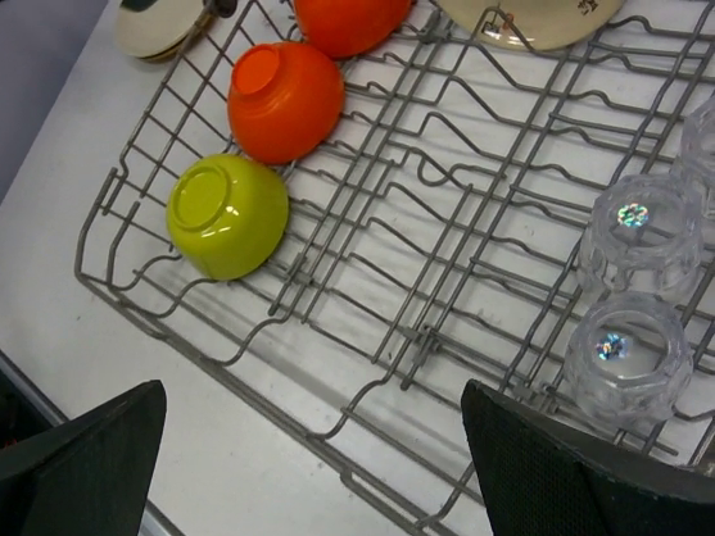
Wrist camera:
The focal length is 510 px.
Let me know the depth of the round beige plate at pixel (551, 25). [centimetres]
about 35.5 centimetres
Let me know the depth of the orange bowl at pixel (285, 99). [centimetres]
about 41.0 centimetres
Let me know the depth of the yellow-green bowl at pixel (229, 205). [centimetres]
about 40.4 centimetres
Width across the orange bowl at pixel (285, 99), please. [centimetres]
about 10.0 centimetres
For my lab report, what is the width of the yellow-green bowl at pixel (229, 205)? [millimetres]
about 103 millimetres
